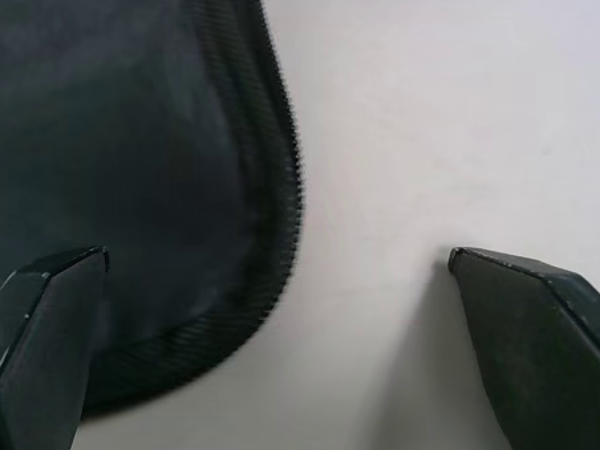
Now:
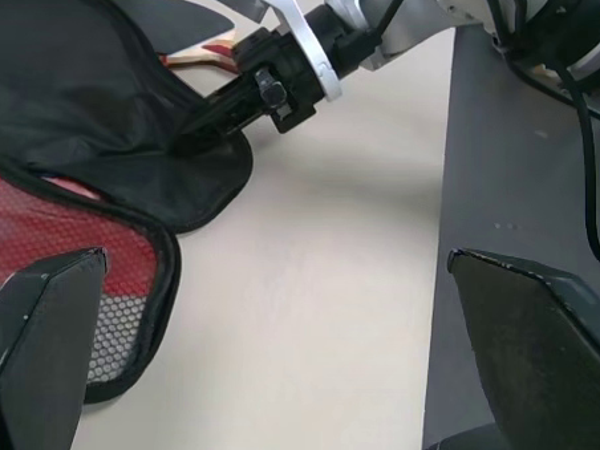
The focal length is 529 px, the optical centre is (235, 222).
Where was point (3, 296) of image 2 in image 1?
on the gripper
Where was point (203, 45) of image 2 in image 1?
out of view
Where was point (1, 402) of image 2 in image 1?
on the gripper
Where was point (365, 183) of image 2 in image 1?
out of view
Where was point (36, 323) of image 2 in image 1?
on the gripper
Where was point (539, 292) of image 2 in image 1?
on the gripper
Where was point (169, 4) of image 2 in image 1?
out of view
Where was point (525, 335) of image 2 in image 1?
on the gripper
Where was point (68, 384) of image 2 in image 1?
on the gripper
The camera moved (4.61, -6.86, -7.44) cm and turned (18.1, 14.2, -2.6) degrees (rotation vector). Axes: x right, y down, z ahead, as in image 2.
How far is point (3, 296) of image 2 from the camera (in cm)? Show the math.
Match in image 1: it moves with the camera, so can't triangulate
Depth by eye ≈ 7.3 cm
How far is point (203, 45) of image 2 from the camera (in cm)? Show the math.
Match in image 1: out of view, so can't triangulate
Depth by eye ≈ 48.4 cm
